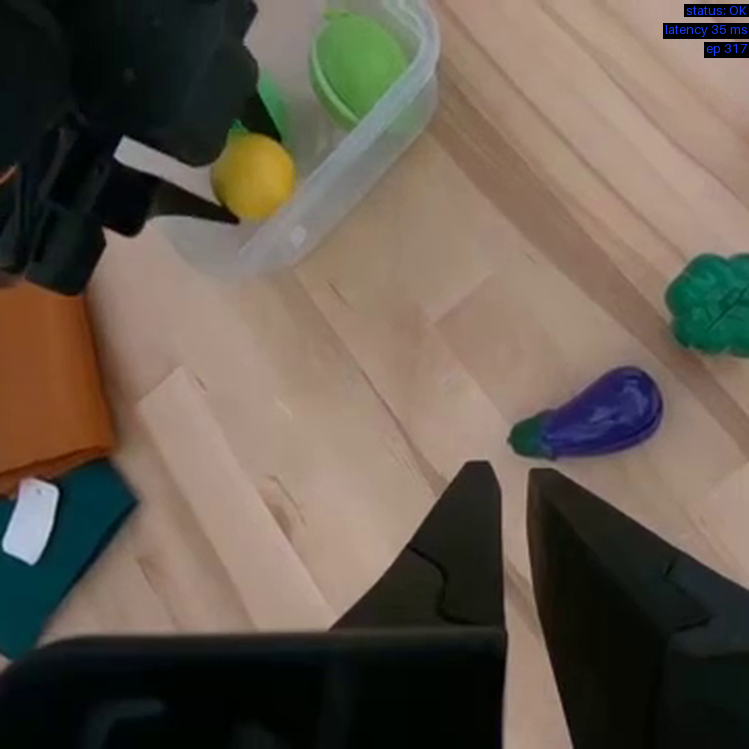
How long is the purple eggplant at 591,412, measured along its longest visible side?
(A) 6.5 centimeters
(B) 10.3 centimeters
A

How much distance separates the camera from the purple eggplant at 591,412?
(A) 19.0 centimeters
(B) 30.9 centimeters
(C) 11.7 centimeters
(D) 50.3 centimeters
B

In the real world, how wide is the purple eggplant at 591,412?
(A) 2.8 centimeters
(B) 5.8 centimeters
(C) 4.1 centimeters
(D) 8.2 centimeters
A

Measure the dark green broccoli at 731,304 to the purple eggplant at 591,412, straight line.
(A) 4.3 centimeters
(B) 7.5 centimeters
B

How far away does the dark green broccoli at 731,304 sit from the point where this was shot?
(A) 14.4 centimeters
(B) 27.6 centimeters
B

